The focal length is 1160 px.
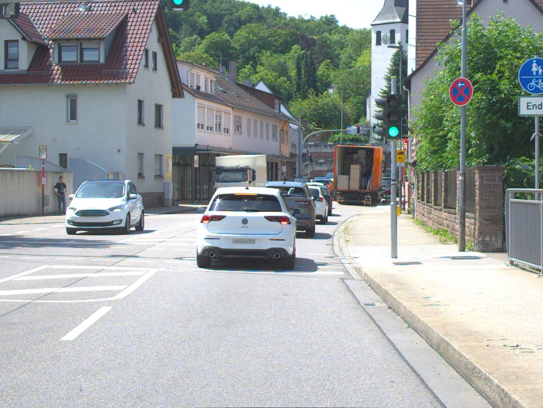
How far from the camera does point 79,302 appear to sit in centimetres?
1440

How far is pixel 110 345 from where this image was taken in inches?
424

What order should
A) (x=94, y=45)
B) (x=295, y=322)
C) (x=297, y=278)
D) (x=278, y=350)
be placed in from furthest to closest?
(x=94, y=45) > (x=297, y=278) > (x=295, y=322) > (x=278, y=350)

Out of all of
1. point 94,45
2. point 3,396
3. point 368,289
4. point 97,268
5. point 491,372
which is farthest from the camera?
point 94,45

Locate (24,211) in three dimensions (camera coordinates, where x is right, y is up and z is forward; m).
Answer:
(-10.28, -0.30, 48.46)

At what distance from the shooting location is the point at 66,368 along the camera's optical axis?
9.48m

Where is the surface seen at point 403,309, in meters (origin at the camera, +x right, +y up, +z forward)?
(1.66, -1.31, 14.64)

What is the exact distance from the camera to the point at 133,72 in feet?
203

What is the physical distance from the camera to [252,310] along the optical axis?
1408cm

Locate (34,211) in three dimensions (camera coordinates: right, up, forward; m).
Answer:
(-10.06, -0.34, 49.42)

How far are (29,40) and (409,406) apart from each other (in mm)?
57635

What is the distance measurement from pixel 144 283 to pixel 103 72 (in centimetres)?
4609

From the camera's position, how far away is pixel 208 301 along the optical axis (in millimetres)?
15019

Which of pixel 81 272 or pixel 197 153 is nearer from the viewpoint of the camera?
pixel 81 272

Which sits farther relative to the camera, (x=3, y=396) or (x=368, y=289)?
(x=368, y=289)

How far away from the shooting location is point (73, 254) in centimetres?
2391

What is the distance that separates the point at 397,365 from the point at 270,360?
1111 millimetres

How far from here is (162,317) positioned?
13.2 metres

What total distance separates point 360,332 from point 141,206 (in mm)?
22465

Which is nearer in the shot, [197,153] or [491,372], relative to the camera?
[491,372]

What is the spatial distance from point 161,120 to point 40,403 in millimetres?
58829

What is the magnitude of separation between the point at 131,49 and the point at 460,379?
2189 inches

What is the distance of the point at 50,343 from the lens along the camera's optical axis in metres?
10.8
